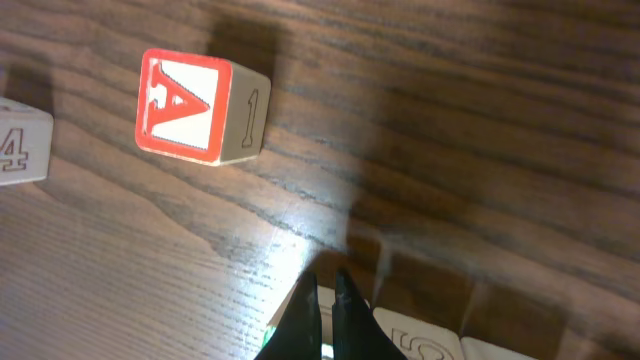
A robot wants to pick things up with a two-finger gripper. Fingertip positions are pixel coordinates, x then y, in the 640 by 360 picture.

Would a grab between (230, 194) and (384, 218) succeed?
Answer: No

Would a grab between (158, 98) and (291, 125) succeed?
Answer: Yes

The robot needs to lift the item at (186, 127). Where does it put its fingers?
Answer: [[213, 184], [243, 35]]

